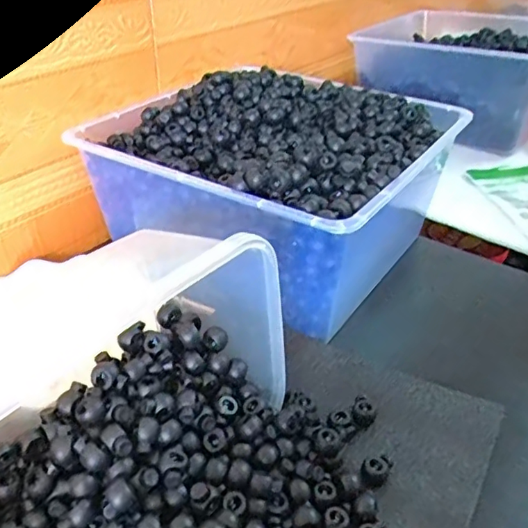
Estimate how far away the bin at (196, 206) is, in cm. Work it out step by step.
Opposite edges: (62, 137), (456, 137)
True span ≈ 39.7 cm
Span in the image = 456 - 62 = 394 px
Focal length ≈ 560 px
Distance from the camera = focal length × true span / span in the image = 560 × 39.7 / 394 = 56.4 cm
